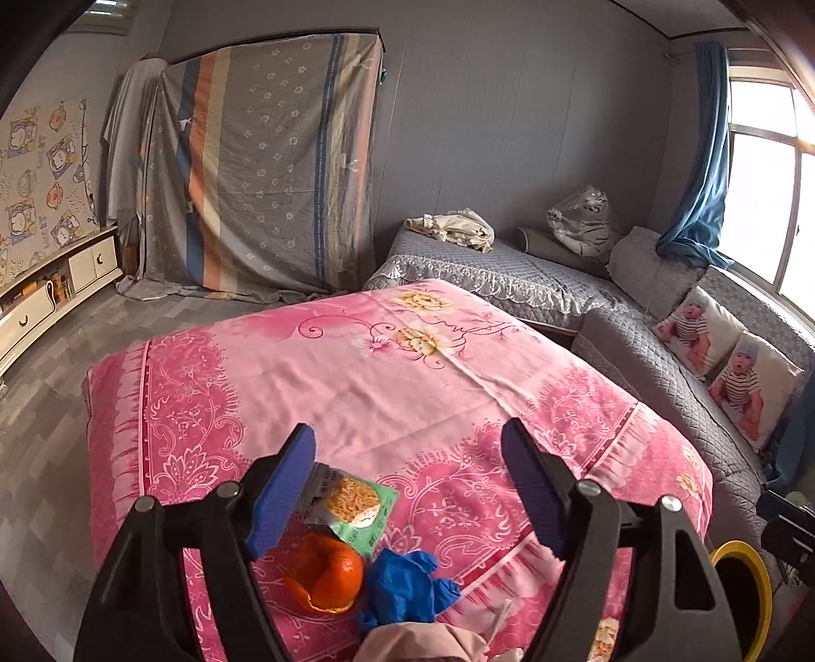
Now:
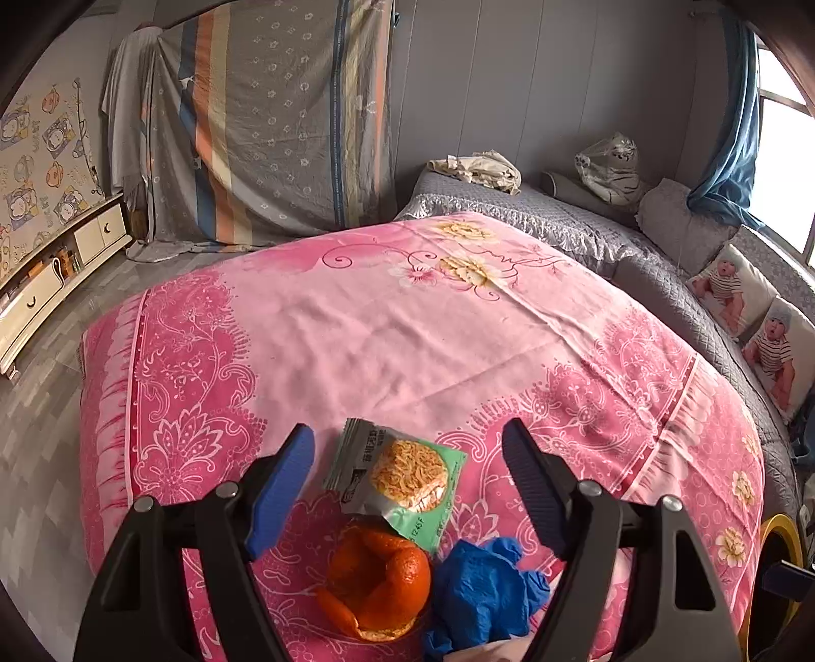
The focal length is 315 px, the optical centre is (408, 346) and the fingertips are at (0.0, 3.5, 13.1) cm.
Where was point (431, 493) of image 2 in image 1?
[365, 515]
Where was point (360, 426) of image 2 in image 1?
[320, 468]
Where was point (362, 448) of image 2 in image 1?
[320, 483]
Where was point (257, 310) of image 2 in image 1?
[244, 371]
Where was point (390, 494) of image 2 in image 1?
[335, 512]
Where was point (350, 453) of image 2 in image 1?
[312, 487]
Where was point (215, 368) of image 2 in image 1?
[212, 418]
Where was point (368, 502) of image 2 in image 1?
[320, 517]
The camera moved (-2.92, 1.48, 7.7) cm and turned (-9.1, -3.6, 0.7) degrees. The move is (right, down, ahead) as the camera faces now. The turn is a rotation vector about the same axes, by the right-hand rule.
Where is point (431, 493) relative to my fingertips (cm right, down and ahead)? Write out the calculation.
Match in image 1: (365, 515)
Lens distortion: too large to triangulate
Estimated depth ≈ 15.4 cm
Right of the camera ≈ 1.2 cm
Down from the camera ≈ 7.8 cm
Offset = (right, down, depth) - fingertips = (1.2, 7.8, 15.4) - (0.0, 3.5, 13.1) = (1.2, 4.3, 2.3) cm
Between the fingers? no
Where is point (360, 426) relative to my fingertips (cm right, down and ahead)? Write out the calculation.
Match in image 1: (320, 468)
Lens distortion: too large to triangulate
Estimated depth ≈ 19.7 cm
Right of the camera ≈ -3.1 cm
Down from the camera ≈ 5.2 cm
Offset = (right, down, depth) - fingertips = (-3.1, 5.2, 19.7) - (0.0, 3.5, 13.1) = (-3.1, 1.7, 6.6) cm
Between the fingers? no
